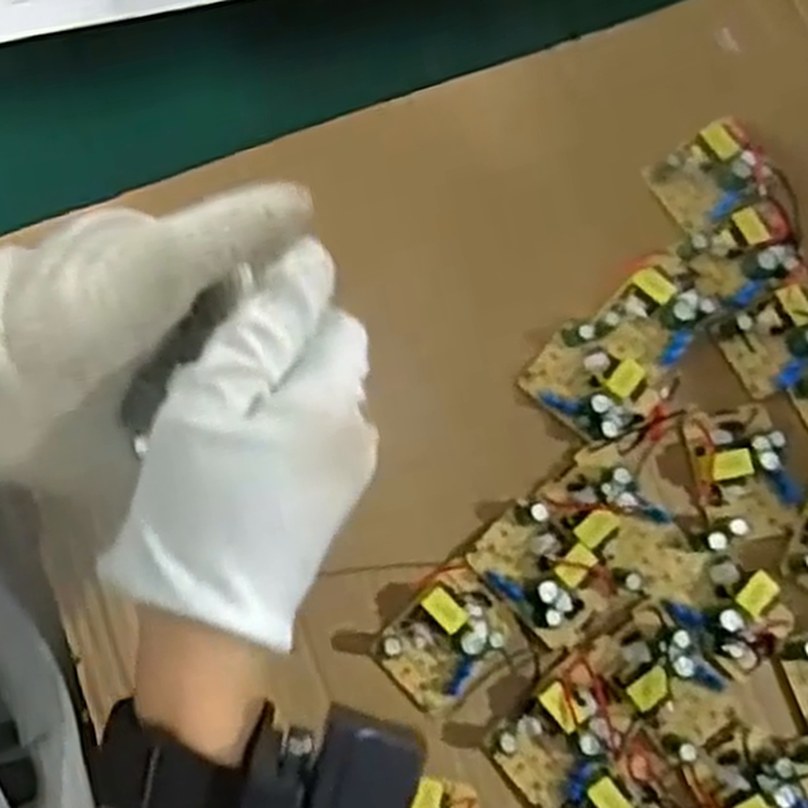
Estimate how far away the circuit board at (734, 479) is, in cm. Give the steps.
Edge pixels: (730, 412), (756, 541)
Actual size ≈ 5.2 cm
Size in pixels = √((756 − 730)² + (541 − 412)²) = 132 px
Focal length ≈ 1040 px
Depth = focal length × actual size ÷ size in pixels = 1040 × 5.2 ÷ 132 = 41.0 cm
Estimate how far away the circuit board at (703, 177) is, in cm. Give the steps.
Edge pixels: (667, 214), (756, 146)
Actual size ≈ 4.7 cm
Size in pixels = √((756 − 667)² + (214 − 146)²) = 112 px
Depth = focal length × actual size ÷ size in pixels = 1040 × 4.7 ÷ 112 = 43.6 cm
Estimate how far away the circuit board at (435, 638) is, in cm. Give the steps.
Edge pixels: (395, 684), (493, 594)
Actual size ≈ 5.0 cm
Size in pixels = √((493 − 395)² + (684 − 594)²) = 133 px
Depth = focal length × actual size ÷ size in pixels = 1040 × 5.0 ÷ 133 = 39.1 cm
